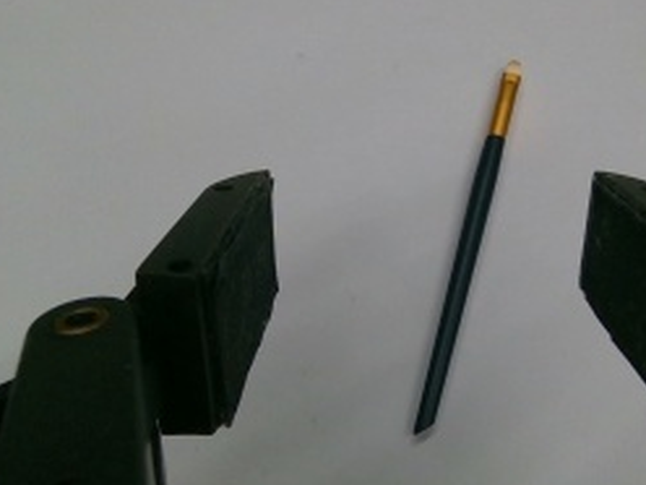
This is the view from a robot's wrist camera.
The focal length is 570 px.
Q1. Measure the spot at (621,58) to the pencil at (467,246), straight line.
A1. 12.6 centimetres.

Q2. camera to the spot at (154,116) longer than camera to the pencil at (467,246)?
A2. Yes.

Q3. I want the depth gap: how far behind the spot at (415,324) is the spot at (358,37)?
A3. 5.8 centimetres.

